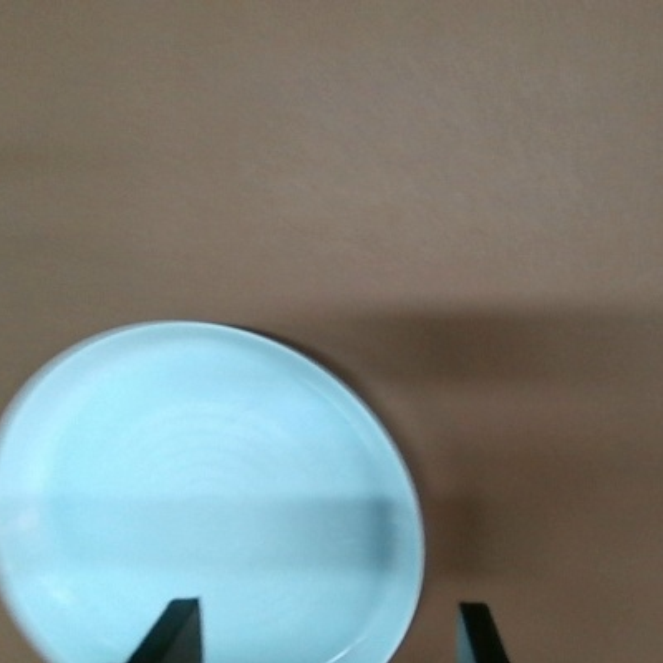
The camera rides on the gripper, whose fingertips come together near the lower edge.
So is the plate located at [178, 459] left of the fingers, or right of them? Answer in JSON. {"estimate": "left"}
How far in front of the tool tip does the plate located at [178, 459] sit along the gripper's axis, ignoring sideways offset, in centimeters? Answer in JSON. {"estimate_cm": 11.5}
